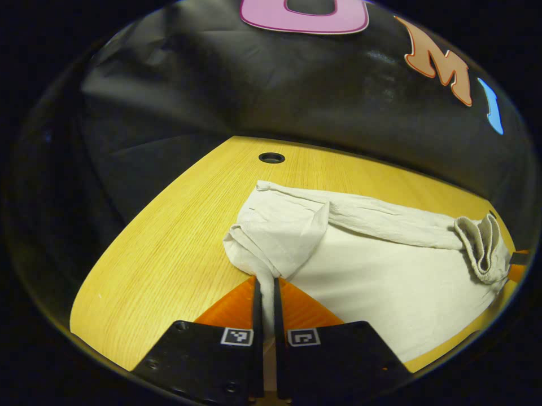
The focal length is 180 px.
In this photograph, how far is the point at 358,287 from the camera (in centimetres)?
13.4

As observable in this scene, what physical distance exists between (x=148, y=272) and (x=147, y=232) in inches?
2.29

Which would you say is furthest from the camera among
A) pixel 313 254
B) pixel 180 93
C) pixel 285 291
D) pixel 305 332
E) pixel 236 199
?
pixel 180 93

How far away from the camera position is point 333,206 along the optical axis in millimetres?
221

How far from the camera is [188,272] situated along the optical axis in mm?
139

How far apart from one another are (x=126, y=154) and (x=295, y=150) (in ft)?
1.484

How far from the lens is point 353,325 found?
2.54 inches

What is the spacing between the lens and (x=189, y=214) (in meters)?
0.201

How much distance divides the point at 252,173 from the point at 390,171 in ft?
1.121

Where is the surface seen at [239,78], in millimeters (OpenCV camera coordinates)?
(-73, -330, 321)

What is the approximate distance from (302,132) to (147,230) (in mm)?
403

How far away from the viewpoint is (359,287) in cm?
13.3

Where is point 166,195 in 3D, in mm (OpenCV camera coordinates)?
(-148, -12, 226)

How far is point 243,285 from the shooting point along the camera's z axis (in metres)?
0.123

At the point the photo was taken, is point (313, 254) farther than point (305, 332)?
Yes

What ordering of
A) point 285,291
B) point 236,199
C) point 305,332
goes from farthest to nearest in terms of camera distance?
point 236,199 > point 285,291 > point 305,332

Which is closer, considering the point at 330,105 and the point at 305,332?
the point at 305,332

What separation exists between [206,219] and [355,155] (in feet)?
1.335

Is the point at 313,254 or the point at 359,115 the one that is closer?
the point at 313,254

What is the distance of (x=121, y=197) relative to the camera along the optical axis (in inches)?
15.15

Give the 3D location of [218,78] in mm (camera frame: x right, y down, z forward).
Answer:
(-126, -339, 321)

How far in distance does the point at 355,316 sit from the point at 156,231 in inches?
8.67

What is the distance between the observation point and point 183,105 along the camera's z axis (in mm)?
355
